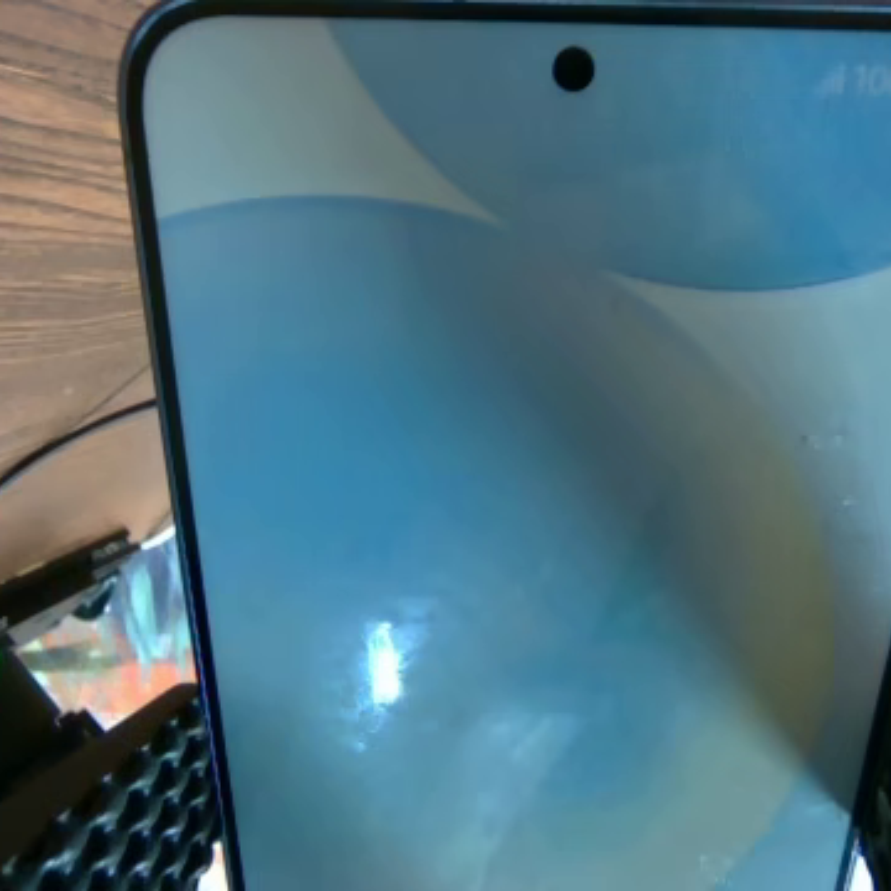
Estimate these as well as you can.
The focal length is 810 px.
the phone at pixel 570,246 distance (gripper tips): 57mm
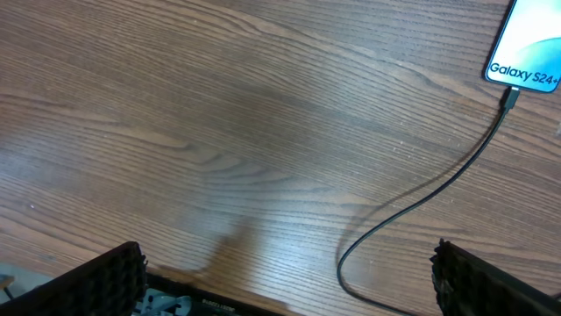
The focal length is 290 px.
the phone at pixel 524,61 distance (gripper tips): 352mm
